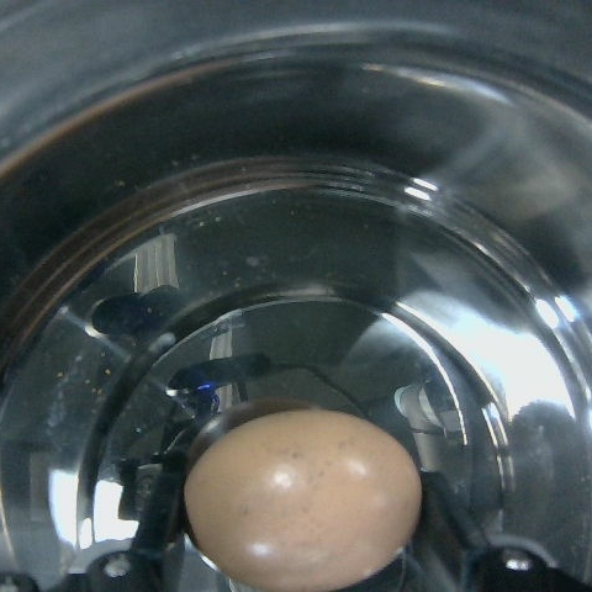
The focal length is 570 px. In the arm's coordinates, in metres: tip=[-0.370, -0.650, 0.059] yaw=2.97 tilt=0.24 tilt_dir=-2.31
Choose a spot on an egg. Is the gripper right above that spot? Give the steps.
Egg: pixel (302, 500)
Going straight down, the gripper lands at: (296, 502)
Gap right in the picture ≈ -0.004 m
Gap up in the picture ≈ 0.008 m
Picture right, in the arm's axes = (cos(yaw), sin(yaw)) = (cos(2.97), sin(2.97)) = (-0.985, 0.171)
Picture up, in the arm's axes = (-sin(yaw), cos(yaw)) = (-0.171, -0.985)
Move = gap right · picture right + gap up · picture up = -0.004 · (-0.985, 0.171) + 0.008 · (-0.171, -0.985) = (0.003, -0.009) m
Goal = tip + move = (-0.370, -0.650) + (0.003, -0.009) = (-0.367, -0.659) m
Distance to move = √(0.003² + (-0.009)²) = 0.009 m
Lined up (within 0.02 m)? 0.009 < 0.02, so yes
